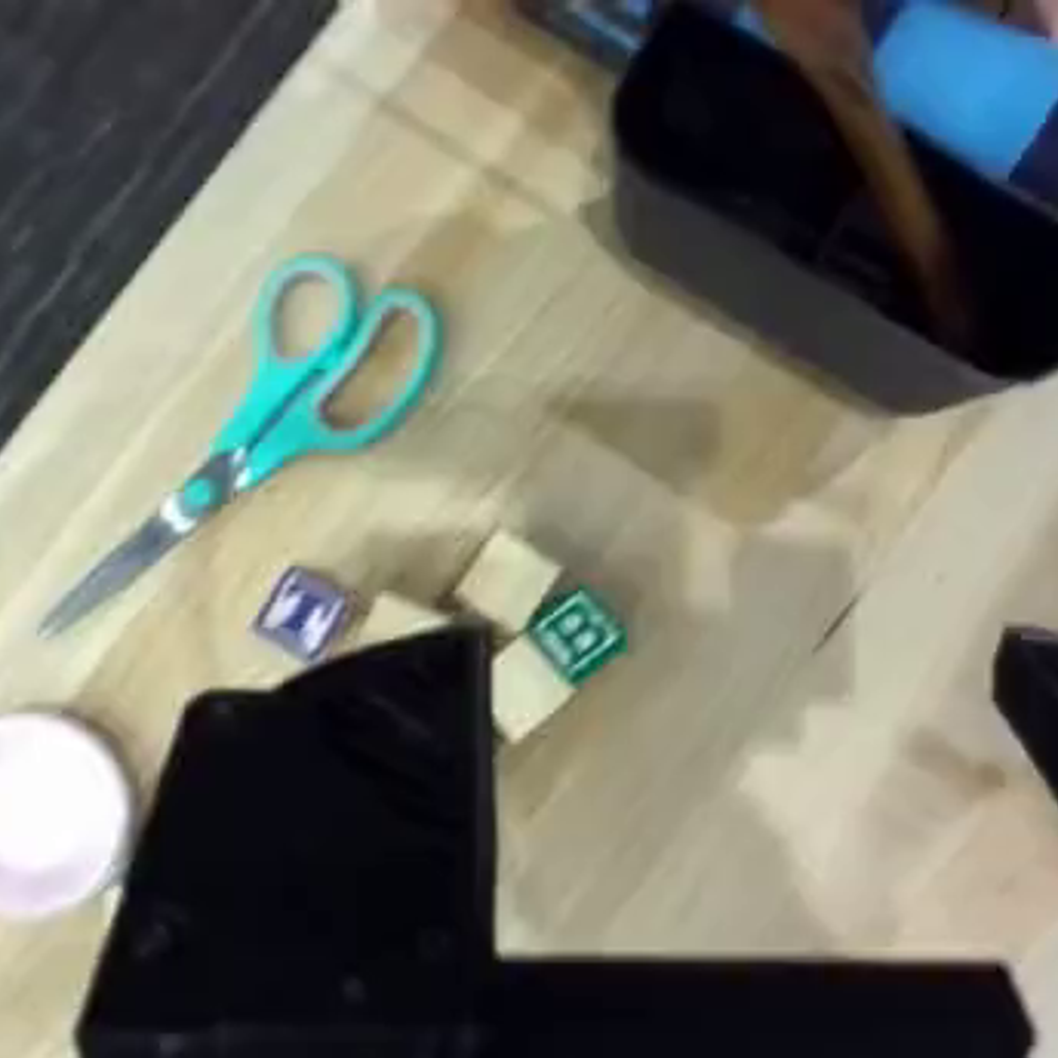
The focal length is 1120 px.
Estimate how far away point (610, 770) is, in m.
0.455
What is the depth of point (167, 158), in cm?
137.8
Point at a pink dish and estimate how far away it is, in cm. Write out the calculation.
Location: (29, 785)
Edge pixels: (27, 715), (27, 918)
Size in pixels = 918 - 715 = 203 px
Real size ~ 8.1 cm
Depth = focal length * real size / size in pixels = 1120 * 8.1 / 203 = 44.7 cm
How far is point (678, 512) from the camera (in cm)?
45.8
